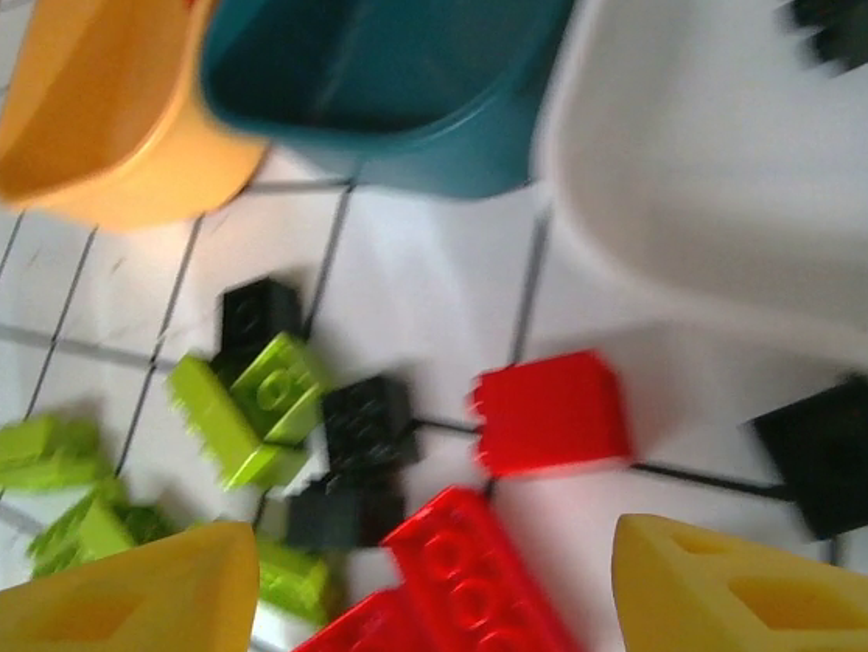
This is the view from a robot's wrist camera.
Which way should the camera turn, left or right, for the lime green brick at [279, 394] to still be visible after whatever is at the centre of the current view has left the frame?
Left
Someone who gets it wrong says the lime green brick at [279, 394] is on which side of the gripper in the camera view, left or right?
Right
